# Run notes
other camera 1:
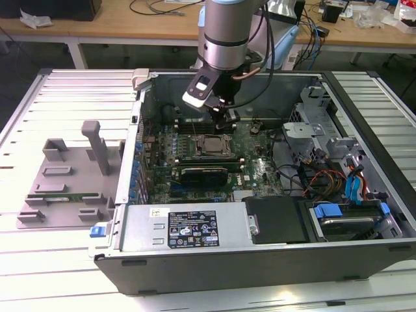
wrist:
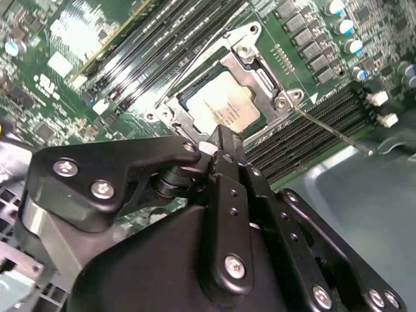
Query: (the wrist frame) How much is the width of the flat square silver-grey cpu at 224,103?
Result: 1.8 inches
